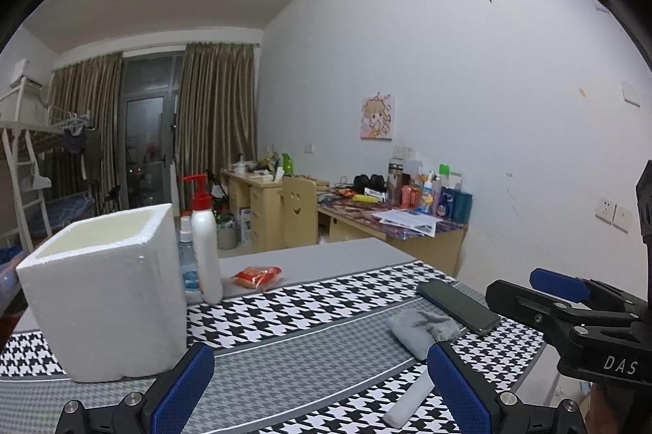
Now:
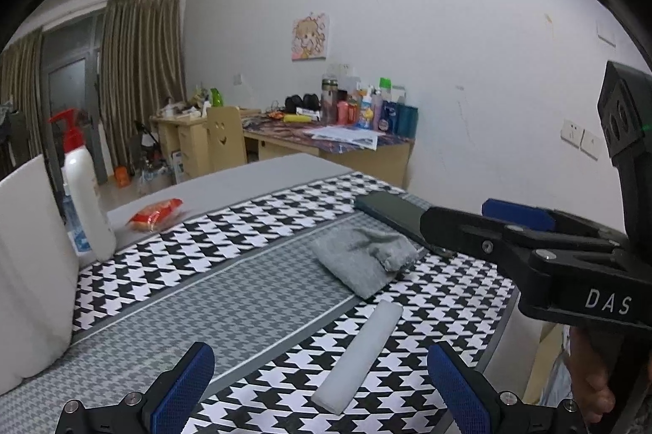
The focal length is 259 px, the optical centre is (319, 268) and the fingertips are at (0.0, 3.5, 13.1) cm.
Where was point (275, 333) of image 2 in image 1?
[360, 376]
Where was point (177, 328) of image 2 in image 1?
[287, 365]
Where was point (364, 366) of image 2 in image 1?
[417, 401]
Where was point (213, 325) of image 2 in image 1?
[315, 367]
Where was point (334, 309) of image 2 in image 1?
[400, 366]
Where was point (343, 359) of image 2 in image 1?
[403, 397]
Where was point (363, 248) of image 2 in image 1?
[422, 325]
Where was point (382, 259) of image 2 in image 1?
[435, 335]
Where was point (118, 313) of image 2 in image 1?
[232, 347]
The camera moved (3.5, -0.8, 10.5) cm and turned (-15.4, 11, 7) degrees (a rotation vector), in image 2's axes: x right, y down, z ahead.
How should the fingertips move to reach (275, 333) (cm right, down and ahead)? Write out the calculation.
Match in image 1: (360, 376)
Lens distortion: too large to triangulate
Depth by eye ≈ 19.5 cm
Right of the camera = (x - centre x) * depth / focal length = (275 - 319) * 19.5 / 259 = -3.3 cm
Down from the camera = (y - centre y) * depth / focal length = (333 - 268) * 19.5 / 259 = 4.9 cm
Offset = (right, down, depth) - fingertips = (-3.3, 4.9, 19.5) - (0.0, 3.5, 13.1) = (-3.3, 1.4, 6.4) cm
Between the fingers? no
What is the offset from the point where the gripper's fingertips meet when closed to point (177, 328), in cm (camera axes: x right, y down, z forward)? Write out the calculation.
Match in image 1: (287, 365)
Lens distortion: too large to triangulate
Depth by eye ≈ 18.8 cm
Right of the camera ≈ -11.8 cm
Down from the camera ≈ 5.0 cm
Offset = (right, down, depth) - fingertips = (-11.8, 5.0, 18.8) - (0.0, 3.5, 13.1) = (-11.8, 1.5, 5.7) cm
Between the fingers? no
